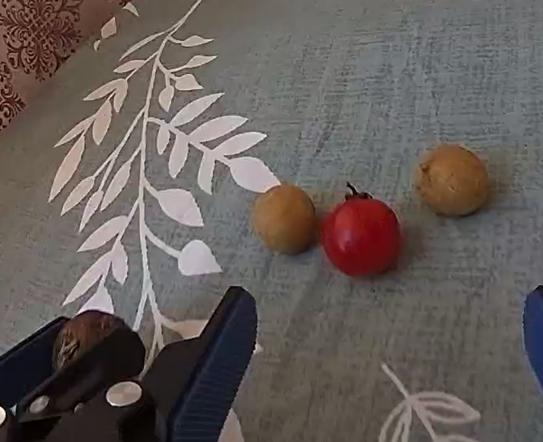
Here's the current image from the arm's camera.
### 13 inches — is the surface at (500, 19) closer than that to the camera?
Yes

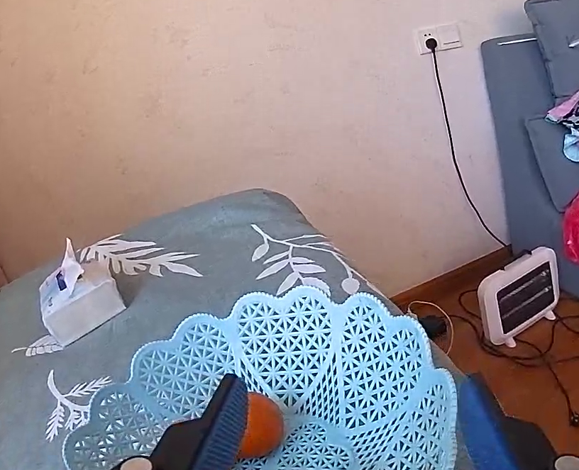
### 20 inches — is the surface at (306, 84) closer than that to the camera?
No

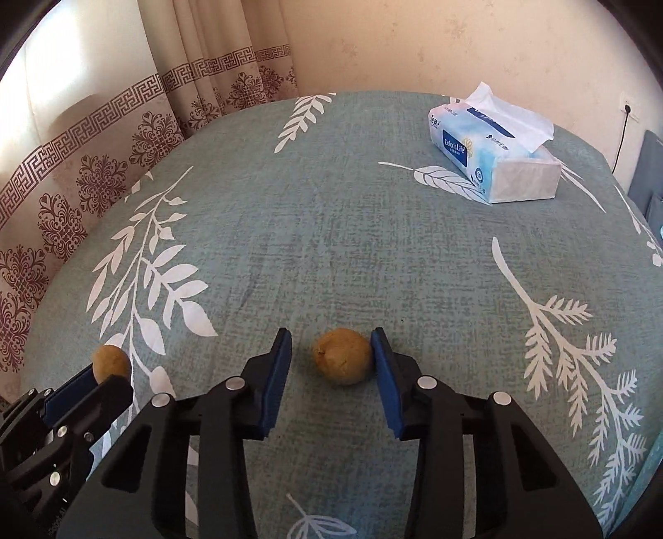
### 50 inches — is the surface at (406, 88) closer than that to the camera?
Yes

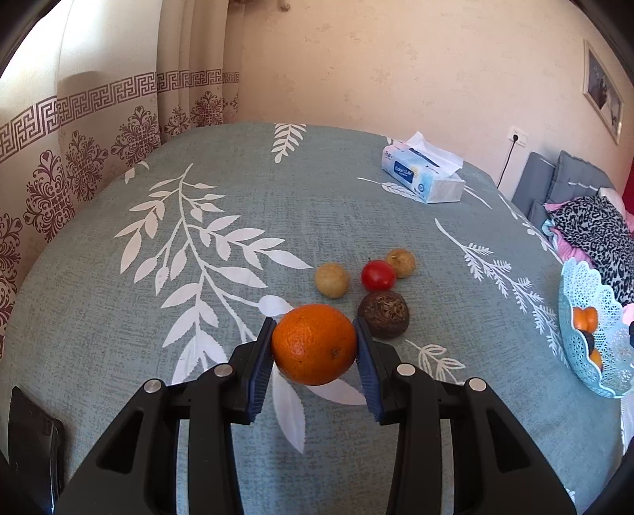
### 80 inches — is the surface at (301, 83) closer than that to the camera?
Yes

